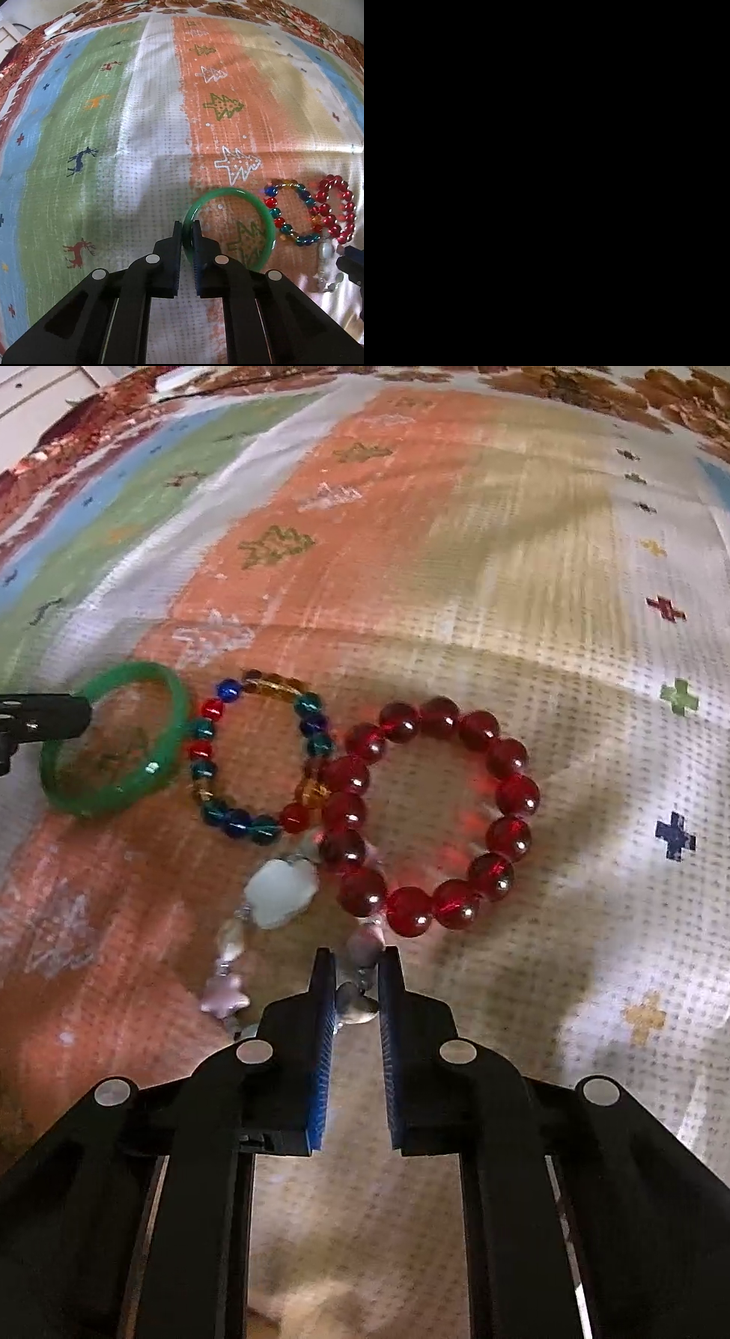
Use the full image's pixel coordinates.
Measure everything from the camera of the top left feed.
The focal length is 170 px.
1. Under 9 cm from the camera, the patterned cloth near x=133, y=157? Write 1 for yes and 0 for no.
0
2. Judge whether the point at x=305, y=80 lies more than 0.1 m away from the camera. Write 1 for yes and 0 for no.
1
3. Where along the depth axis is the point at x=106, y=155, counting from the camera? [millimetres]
142 mm.
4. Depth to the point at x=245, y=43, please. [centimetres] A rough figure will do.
23 cm.
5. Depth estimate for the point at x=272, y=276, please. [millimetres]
62 mm.
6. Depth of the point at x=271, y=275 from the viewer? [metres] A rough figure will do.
0.06 m.
